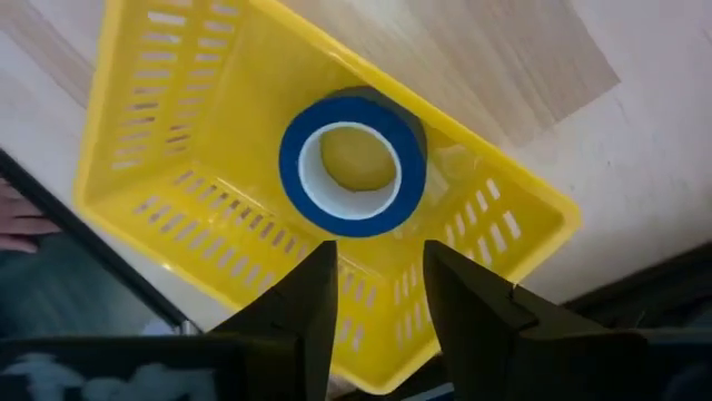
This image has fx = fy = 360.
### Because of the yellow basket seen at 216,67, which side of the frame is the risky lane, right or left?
Left

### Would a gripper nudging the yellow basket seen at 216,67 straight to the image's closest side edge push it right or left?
Left

